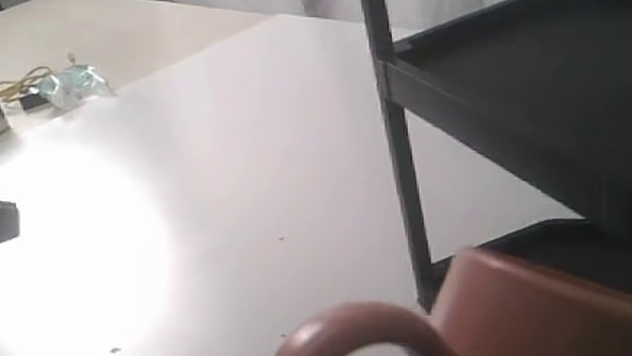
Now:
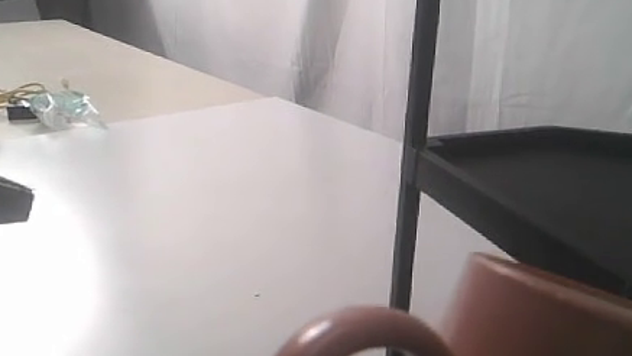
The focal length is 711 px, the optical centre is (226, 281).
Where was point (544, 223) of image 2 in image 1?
[516, 120]
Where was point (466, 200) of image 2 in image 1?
[440, 108]
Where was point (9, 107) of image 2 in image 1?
[21, 98]
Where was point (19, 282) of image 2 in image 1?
[52, 278]
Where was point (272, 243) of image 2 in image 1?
[292, 178]
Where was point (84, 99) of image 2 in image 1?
[89, 70]
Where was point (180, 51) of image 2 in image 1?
out of view
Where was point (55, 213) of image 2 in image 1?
[78, 198]
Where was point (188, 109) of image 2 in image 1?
[195, 52]
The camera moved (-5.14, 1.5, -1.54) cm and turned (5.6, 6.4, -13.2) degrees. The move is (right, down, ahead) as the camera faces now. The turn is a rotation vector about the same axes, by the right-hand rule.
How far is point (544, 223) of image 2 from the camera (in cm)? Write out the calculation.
In image 1: (516, 120)
Lens distortion: small
Without the rotation = (516, 120) rotated by (-5.6, -6.4, 13.2) degrees = (444, 254)
Parallax in x = 444 - 544 = -100 px
Pixels from centre = 444 - 226 = 218 px
Depth = (focal length * move right - pixels from centre * move ahead) / parallax = (711 * (-5.14) - 218 * (-1.54)) / (-100) = (-3654.54 - (-335.72)) / (-100) = -3318.82 / (-100) = 33.2 cm
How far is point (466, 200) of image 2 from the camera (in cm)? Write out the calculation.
In image 1: (440, 108)
Lens distortion: small
Without the rotation = (440, 108) rotated by (-5.6, -6.4, 13.2) degrees = (378, 225)
Parallax in x = 378 - 466 = -88 px
Pixels from centre = 378 - 226 = 152 px
Depth = (focal length * move right - pixels from centre * move ahead) / parallax = (711 * (-5.14) - 152 * (-1.54)) / (-88) = (-3654.54 - (-234.08)) / (-88) = -3420.46 / (-88) = 38.9 cm
